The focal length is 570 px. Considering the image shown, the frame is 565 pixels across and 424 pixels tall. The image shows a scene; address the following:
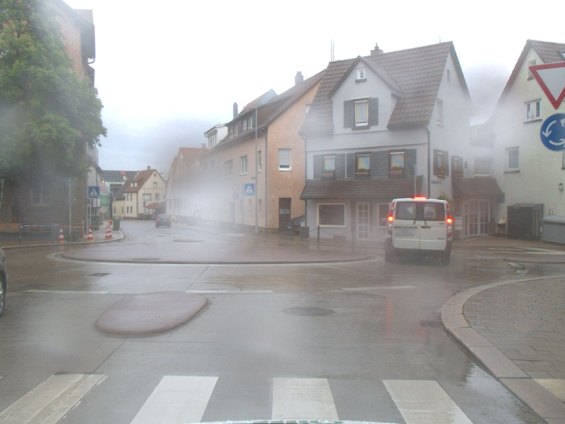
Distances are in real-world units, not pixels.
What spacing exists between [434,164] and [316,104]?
783cm

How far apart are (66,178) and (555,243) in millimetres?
25885

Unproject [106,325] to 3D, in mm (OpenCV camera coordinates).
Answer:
(-2211, 1355, 7126)

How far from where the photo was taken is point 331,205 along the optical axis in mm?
31001

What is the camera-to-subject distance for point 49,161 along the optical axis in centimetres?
2803

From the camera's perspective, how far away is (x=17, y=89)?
26.4 metres

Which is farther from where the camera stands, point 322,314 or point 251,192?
point 251,192

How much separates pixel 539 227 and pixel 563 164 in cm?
352

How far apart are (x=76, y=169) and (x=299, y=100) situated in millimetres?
15586

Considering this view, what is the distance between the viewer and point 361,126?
1167 inches

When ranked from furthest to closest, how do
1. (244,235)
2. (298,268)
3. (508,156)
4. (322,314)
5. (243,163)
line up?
(243,163)
(244,235)
(298,268)
(508,156)
(322,314)

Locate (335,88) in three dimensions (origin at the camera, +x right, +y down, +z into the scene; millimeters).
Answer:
(2830, -6263, 30431)

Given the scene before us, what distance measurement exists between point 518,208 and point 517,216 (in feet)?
1.60

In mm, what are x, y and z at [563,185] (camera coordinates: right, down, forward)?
(14196, -1295, 29179)

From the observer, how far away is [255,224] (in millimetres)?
41470

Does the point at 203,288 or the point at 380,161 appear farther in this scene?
the point at 380,161

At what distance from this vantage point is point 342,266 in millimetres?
14839

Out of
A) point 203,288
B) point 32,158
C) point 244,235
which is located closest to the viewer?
point 203,288

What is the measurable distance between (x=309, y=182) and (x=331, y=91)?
5339 mm

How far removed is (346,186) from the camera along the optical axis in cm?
3007

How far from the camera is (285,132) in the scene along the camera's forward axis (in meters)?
38.6

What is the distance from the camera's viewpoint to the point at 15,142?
85.3 ft
